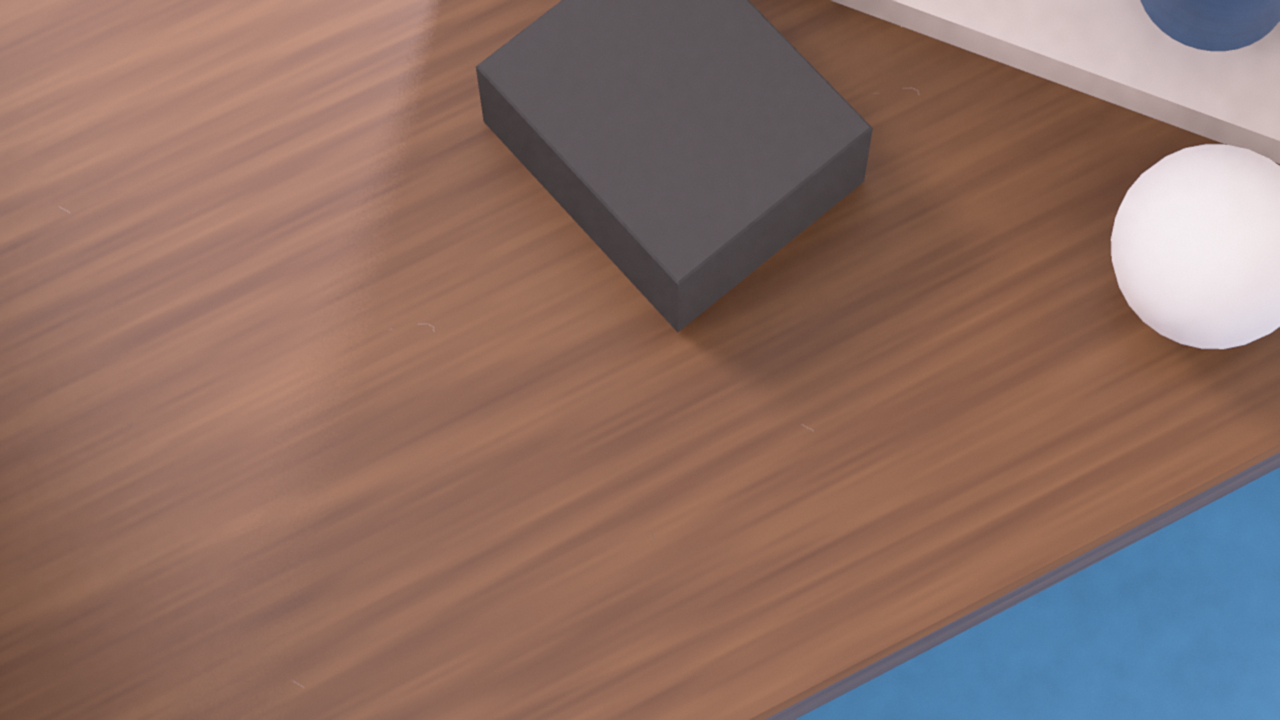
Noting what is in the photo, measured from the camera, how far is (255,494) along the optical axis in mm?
953

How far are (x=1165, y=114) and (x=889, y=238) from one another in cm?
10.5

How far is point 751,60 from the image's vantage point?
3.131 ft

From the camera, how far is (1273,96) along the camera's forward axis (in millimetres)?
981

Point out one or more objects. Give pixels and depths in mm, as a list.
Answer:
- ball (1203,246): 912 mm

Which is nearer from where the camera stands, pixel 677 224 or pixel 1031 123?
pixel 677 224

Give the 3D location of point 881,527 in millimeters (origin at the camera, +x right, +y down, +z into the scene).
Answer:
(79, 55, 948)

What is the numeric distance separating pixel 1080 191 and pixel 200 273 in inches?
11.84

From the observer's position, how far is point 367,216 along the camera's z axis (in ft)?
3.24

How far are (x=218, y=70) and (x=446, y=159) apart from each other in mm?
87

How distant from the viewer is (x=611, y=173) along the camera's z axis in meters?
0.94

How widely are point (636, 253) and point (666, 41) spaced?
7.2 centimetres

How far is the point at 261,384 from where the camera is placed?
3.170 feet

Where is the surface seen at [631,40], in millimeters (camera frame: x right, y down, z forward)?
(-3, -106, 957)

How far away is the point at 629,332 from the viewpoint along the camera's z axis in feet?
3.19

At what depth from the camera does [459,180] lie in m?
0.99
